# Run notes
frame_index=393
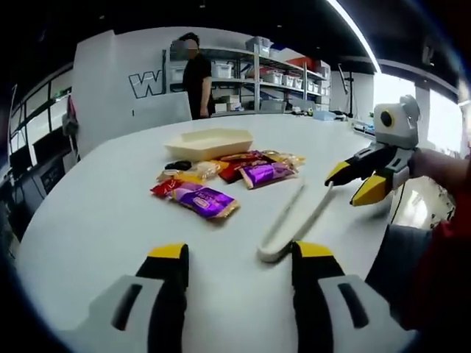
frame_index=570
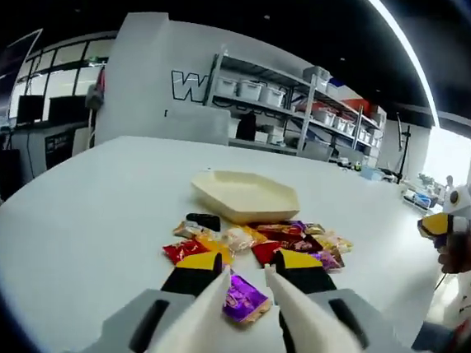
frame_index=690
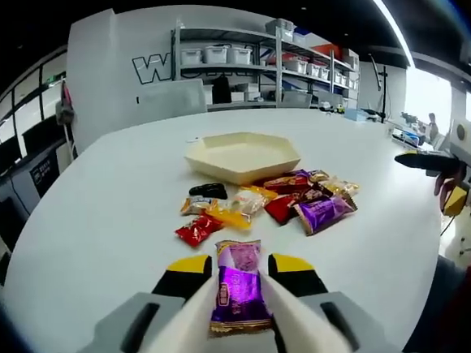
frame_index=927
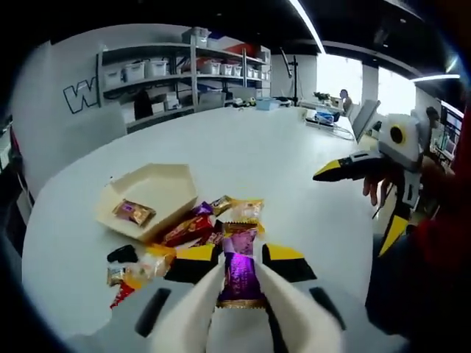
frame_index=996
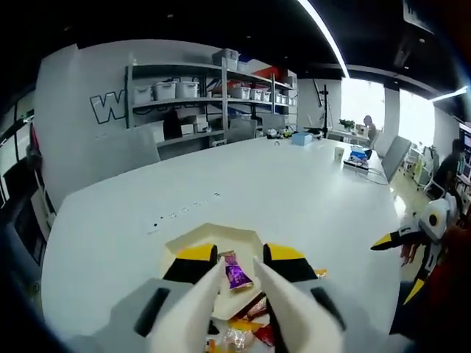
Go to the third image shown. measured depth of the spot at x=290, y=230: 177 millimetres
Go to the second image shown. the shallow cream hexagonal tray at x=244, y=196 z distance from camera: 369 millimetres
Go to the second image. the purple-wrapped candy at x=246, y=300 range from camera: 121 millimetres
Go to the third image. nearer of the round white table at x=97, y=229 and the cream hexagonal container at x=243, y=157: the round white table
